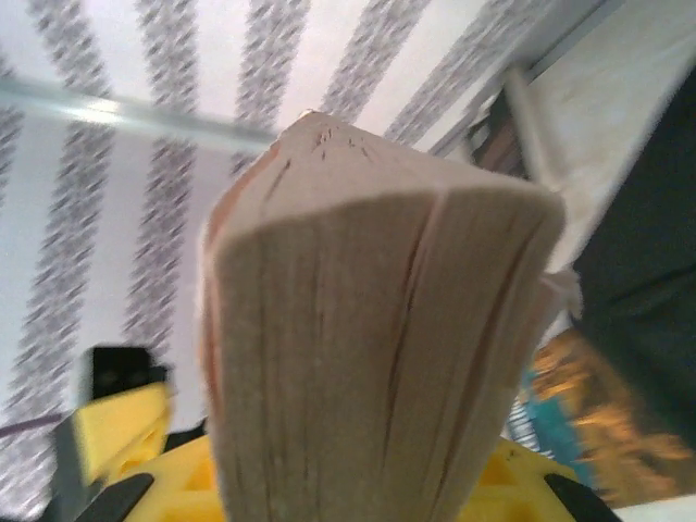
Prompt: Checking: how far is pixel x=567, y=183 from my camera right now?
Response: 0.494 metres.

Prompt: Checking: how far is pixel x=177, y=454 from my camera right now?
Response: 0.070 metres.

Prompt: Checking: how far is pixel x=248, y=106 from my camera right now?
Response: 0.734 metres.

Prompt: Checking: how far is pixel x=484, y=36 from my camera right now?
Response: 0.554 metres.

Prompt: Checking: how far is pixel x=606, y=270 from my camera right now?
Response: 0.301 metres.

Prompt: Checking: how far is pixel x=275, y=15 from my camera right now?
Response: 0.542 metres.

